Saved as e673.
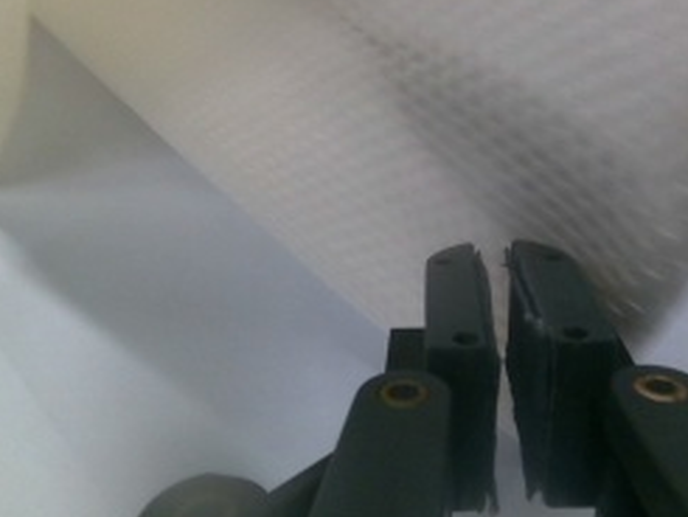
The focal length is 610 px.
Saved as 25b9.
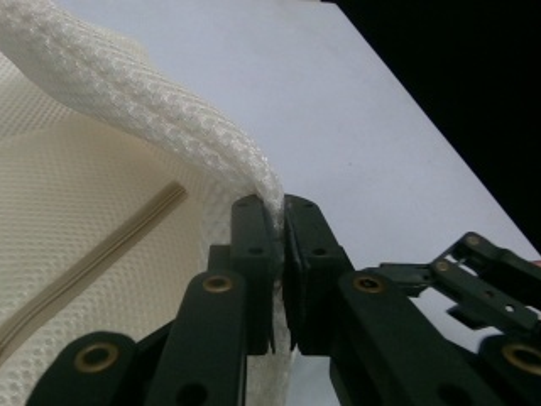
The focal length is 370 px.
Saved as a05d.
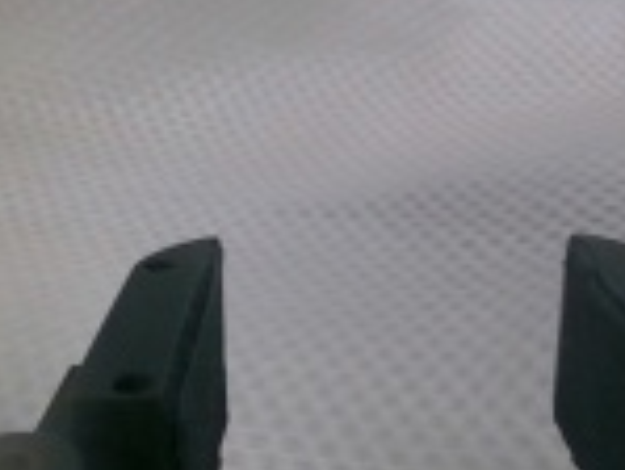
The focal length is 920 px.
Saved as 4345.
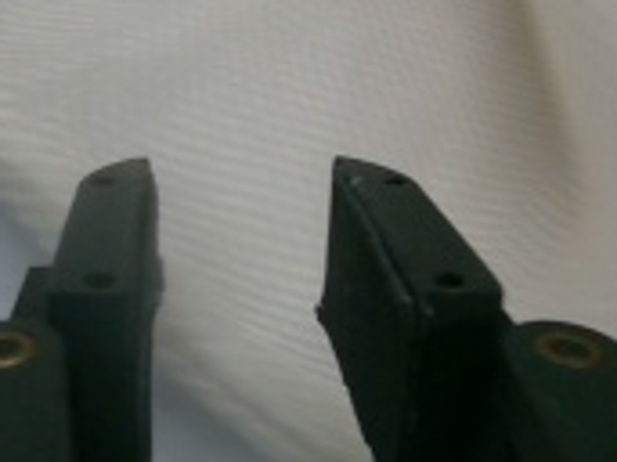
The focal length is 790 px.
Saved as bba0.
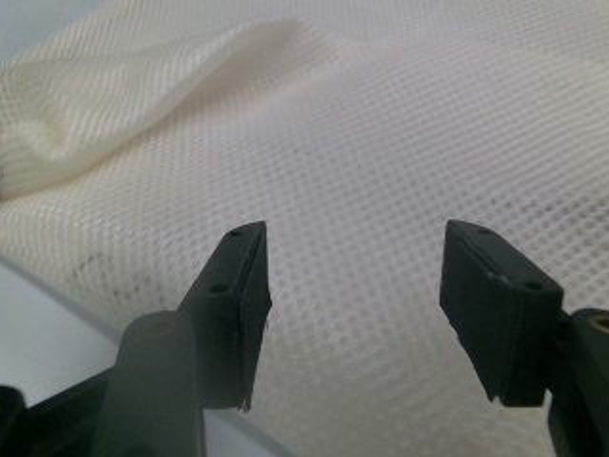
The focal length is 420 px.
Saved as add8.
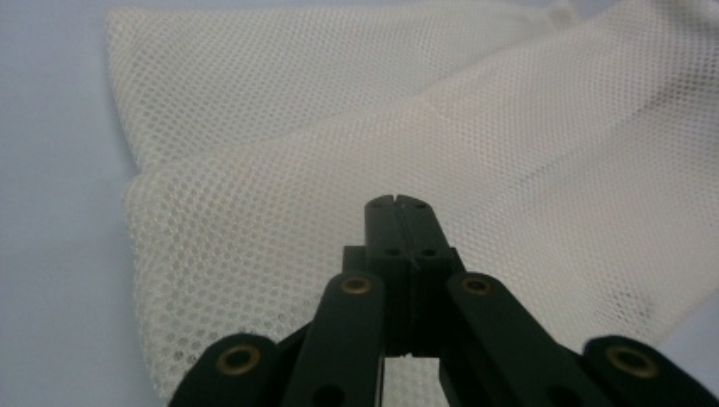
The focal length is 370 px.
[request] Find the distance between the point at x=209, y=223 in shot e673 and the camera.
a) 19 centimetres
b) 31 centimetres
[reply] a
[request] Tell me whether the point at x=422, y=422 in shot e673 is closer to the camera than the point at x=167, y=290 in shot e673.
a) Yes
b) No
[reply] a
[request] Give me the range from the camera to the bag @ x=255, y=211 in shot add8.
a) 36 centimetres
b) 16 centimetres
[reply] b
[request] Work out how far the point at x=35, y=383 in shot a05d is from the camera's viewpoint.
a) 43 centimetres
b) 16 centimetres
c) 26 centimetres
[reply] b
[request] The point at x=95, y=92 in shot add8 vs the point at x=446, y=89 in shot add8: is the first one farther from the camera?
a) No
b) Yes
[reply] a
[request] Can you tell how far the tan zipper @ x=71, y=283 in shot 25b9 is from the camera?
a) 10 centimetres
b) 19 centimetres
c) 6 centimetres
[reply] b
